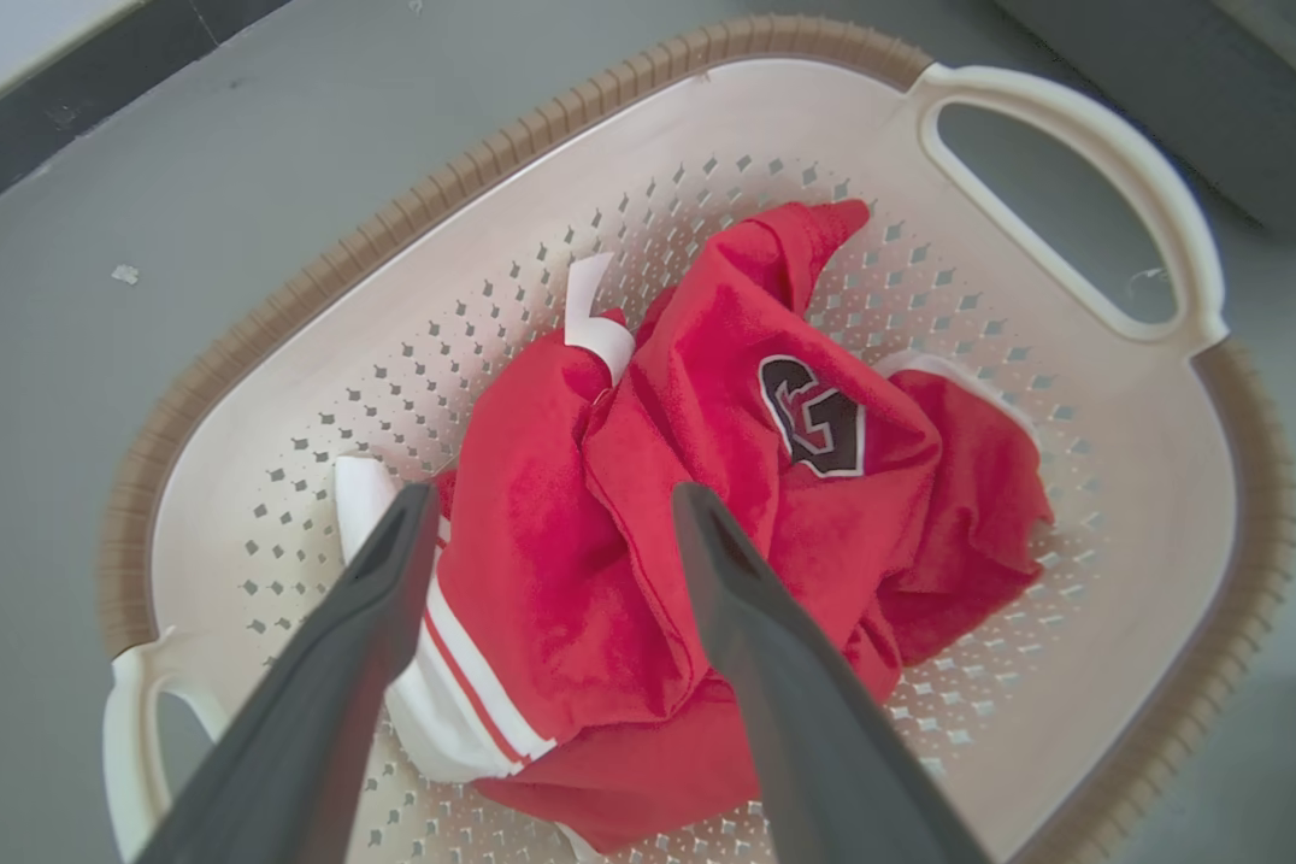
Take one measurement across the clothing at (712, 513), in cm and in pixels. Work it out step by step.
True size ~ 24.6 cm
Edge pixels: (405, 744), (924, 356)
Size in the image = sqrt((924 - 405)**2 + (744 - 356)**2) = 648 px
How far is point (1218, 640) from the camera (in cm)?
13.4
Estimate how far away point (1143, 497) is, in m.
0.17
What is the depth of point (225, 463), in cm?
17.7
